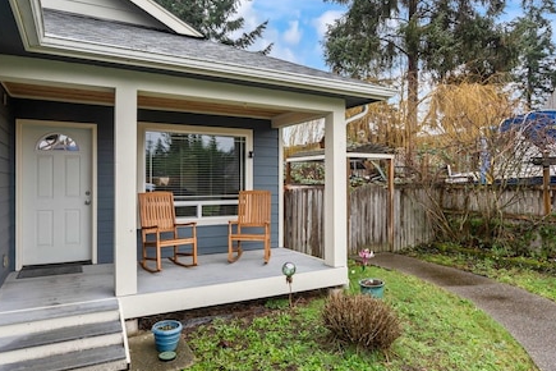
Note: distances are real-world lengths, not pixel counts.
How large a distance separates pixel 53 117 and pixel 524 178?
25.0 ft

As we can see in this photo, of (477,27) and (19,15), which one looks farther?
(477,27)

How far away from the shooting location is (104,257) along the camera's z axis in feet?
15.8

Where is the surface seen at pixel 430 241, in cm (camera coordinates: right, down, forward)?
(336, 123, 819)

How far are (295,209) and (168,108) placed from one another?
2.96m

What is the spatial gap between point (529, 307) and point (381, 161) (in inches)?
197

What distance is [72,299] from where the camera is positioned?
3.32m

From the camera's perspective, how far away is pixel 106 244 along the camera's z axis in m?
4.84

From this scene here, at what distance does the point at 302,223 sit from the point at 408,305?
9.28 feet

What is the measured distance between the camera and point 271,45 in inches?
591

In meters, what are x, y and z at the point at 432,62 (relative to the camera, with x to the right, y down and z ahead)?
(4.47, -3.58, 10.67)

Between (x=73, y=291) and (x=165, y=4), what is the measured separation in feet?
43.5

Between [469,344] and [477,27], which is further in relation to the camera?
[477,27]

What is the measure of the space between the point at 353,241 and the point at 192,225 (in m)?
3.95

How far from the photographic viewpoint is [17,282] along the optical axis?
3.88 m

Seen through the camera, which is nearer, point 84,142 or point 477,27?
point 84,142

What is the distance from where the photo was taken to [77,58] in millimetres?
3136

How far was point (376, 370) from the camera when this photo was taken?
288 centimetres

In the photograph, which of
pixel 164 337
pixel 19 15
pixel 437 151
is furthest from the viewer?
pixel 437 151

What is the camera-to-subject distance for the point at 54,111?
4.56 m

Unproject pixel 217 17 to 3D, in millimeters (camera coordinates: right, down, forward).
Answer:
(-2395, -6669, 14331)

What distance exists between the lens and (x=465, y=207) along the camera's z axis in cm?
742

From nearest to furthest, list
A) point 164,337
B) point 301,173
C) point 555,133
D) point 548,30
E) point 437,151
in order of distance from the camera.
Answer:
1. point 164,337
2. point 555,133
3. point 437,151
4. point 301,173
5. point 548,30
